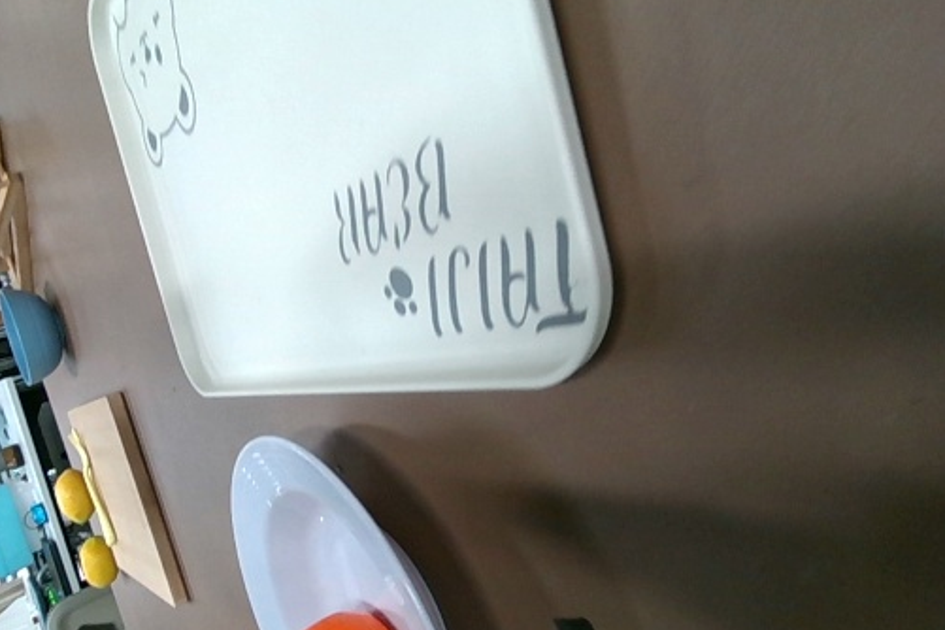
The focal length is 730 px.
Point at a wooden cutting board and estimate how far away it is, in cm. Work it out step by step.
Position in the image: (144, 549)
Edge pixels: (94, 399), (159, 596)
Span in the image = sqrt((159 - 94)**2 + (596 - 399)**2) = 207 px
Real span ~ 24.0 cm
Distance from the camera = focal length * real span / span in the image = 730 * 24.0 / 207 = 84.6 cm
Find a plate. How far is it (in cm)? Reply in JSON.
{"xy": [315, 559], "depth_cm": 41.3}
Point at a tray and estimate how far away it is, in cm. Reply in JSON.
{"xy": [336, 89], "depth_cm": 28.4}
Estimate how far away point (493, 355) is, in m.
0.252
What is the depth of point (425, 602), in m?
0.315
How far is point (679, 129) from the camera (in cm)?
17.7
